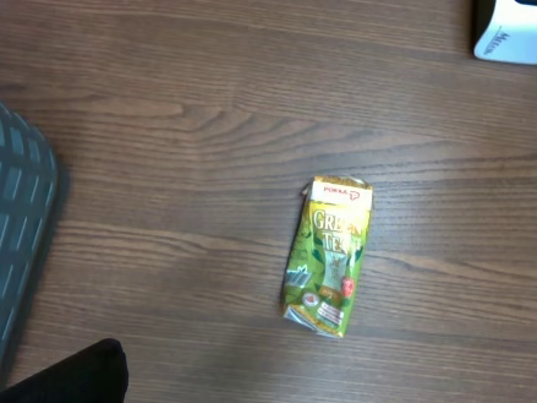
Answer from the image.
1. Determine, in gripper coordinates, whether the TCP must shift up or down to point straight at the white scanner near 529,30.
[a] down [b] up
b
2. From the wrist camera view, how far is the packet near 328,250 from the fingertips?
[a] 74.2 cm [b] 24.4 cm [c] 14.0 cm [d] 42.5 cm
b
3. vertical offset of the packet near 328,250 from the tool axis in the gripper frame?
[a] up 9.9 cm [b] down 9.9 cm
b
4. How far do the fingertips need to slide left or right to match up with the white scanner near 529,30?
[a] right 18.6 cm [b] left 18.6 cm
a
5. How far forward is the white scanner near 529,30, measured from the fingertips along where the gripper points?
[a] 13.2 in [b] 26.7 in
a
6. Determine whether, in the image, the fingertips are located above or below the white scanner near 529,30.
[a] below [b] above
a
